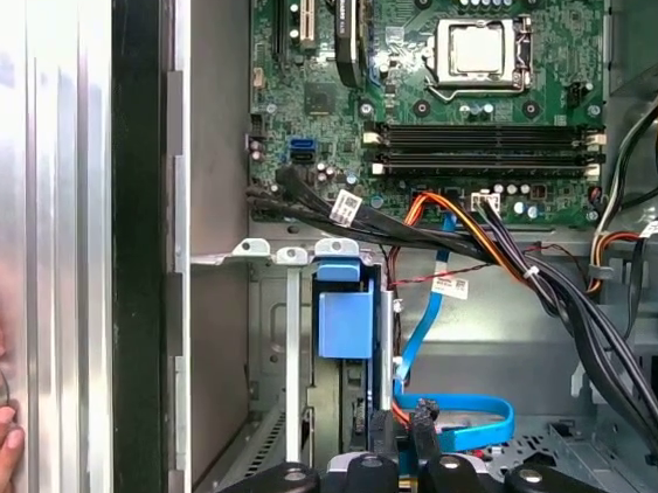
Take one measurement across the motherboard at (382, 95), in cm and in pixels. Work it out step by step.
Physical size ≈ 24.3 cm
Endpoints: (250, 95), (602, 95)
Size in pixels = 602 - 250 = 352 px
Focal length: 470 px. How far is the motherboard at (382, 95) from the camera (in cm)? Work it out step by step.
Depth = focal length × physical size / size in pixels = 470 × 24.3 / 352 = 32.4 cm
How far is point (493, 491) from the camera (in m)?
0.109
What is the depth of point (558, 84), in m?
0.316
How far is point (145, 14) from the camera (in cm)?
16.6
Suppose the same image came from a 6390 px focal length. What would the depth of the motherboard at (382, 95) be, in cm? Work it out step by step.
Depth = focal length × physical size / size in pixels = 6390 × 24.3 / 352 = 441.1 cm
